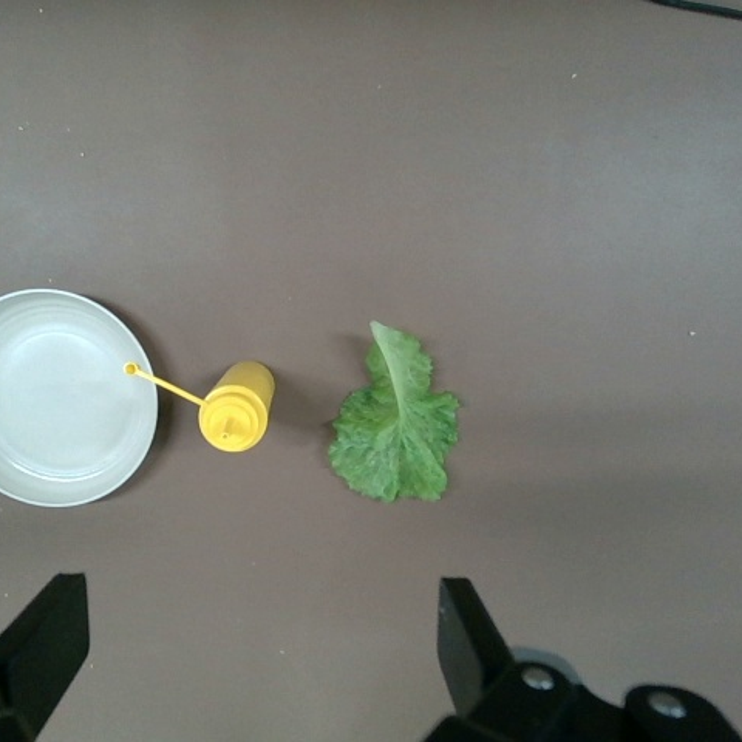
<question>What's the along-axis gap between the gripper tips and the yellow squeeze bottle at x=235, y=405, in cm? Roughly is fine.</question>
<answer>I'd say 24 centimetres.</answer>
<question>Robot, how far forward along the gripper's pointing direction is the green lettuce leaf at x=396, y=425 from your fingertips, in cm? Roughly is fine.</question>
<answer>The green lettuce leaf at x=396, y=425: 36 centimetres.</answer>
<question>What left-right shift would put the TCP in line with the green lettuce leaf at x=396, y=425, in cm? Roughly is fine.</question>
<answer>It's 9 centimetres right.</answer>
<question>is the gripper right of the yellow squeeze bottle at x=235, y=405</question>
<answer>Yep.</answer>
